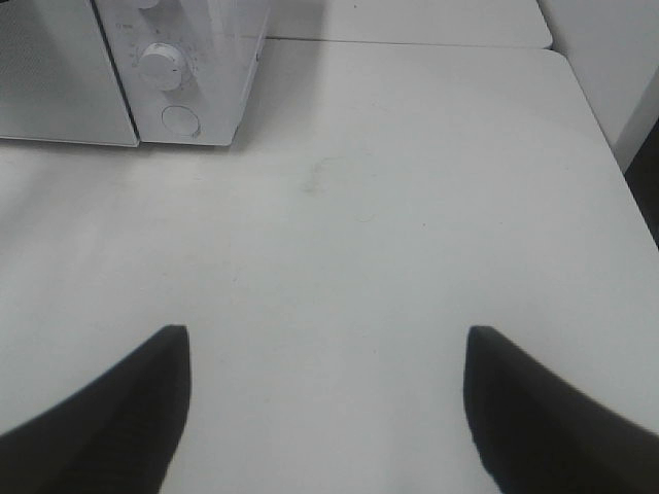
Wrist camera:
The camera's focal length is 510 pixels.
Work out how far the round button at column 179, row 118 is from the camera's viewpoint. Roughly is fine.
0.50 meters

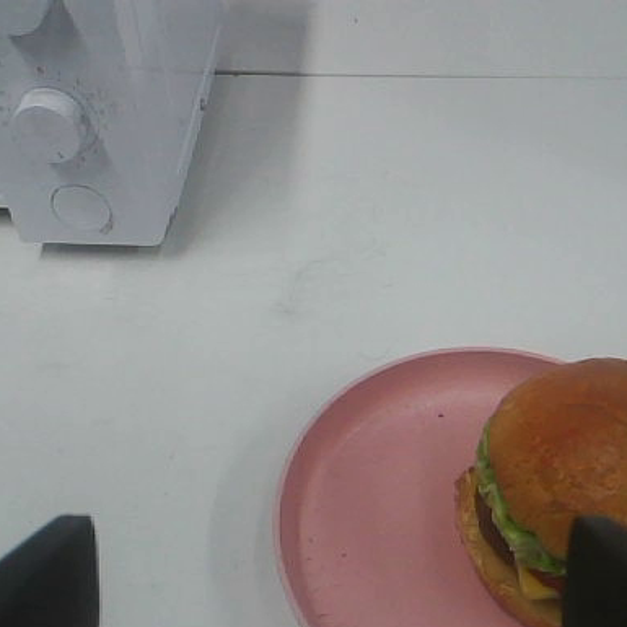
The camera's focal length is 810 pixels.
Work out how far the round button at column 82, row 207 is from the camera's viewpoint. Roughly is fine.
0.50 meters

